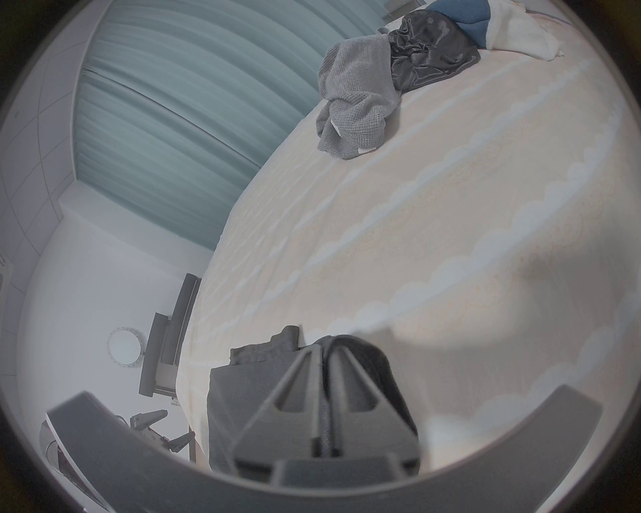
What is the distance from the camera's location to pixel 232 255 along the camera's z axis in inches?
19.76

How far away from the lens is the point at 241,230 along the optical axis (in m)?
0.570

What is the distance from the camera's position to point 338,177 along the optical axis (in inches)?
8.62

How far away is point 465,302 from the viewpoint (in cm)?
7.2

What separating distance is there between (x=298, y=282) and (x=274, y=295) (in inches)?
1.94

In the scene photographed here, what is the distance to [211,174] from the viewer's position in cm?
138.5

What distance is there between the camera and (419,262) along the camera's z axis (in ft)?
0.331

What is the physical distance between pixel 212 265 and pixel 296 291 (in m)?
0.836

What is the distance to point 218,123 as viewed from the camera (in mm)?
1032

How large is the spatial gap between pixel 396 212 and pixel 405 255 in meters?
0.040

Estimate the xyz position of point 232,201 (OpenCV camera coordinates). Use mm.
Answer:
(-928, -589, 1660)

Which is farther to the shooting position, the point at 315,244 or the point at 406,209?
the point at 315,244

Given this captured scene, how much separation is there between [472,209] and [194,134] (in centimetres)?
181.2

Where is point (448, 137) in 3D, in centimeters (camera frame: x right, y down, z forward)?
(11.5, -10.8, 11.3)

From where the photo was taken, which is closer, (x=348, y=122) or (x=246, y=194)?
(x=348, y=122)

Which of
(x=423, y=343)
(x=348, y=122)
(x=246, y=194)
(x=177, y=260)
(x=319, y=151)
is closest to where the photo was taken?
(x=423, y=343)

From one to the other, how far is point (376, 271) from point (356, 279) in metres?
0.018

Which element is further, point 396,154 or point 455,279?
point 396,154

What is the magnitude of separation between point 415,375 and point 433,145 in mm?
180

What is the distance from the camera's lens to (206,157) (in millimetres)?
1244

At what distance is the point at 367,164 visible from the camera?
0.604 ft

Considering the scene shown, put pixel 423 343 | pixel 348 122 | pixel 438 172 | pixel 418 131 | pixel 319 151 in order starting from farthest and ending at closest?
1. pixel 319 151
2. pixel 348 122
3. pixel 418 131
4. pixel 438 172
5. pixel 423 343

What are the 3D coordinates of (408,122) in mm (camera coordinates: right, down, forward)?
(106, -160, 159)
